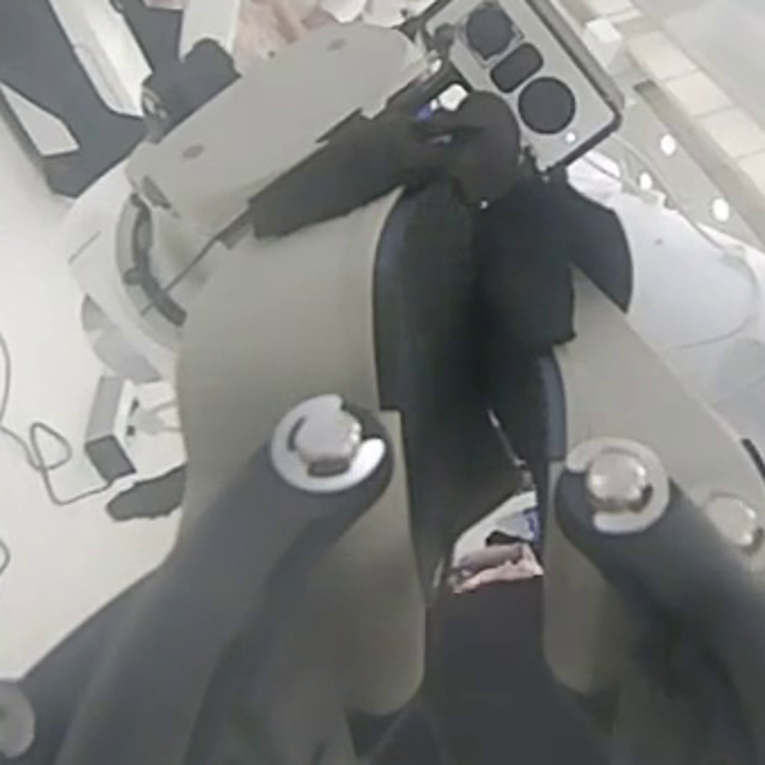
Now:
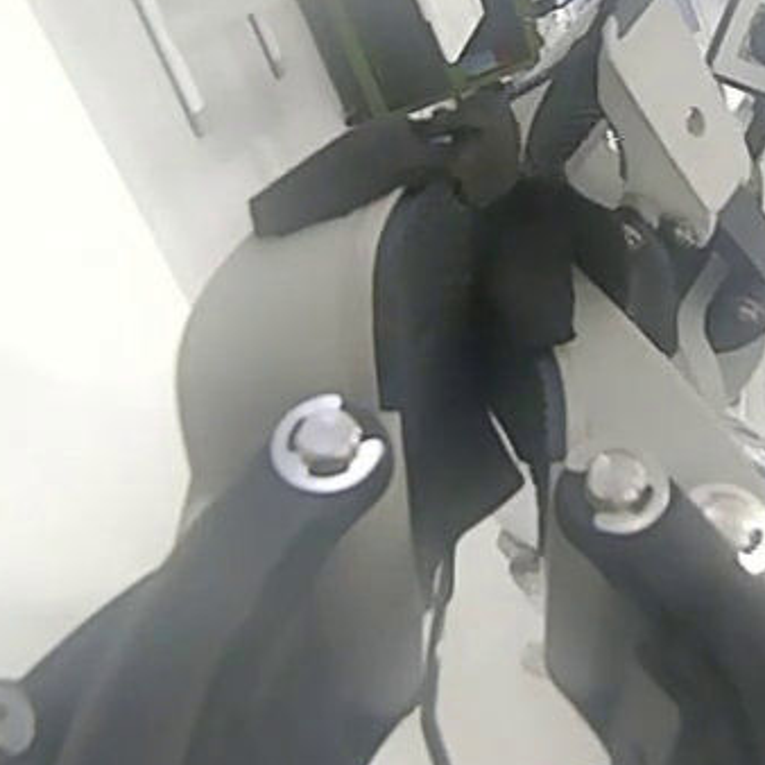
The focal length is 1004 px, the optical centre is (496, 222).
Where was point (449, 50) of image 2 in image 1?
out of view
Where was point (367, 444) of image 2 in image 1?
on the gripper
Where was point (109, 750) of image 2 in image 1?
on the gripper
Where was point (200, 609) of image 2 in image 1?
on the gripper
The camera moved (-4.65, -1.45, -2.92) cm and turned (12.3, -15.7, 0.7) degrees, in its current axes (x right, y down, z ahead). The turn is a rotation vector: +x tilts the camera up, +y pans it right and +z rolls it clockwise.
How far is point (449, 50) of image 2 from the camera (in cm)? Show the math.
In image 1: out of view, so can't triangulate
Depth by eye ≈ 223.9 cm
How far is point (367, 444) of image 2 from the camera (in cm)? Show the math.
In image 1: it moves with the camera, so can't triangulate
Depth by eye ≈ 9.5 cm
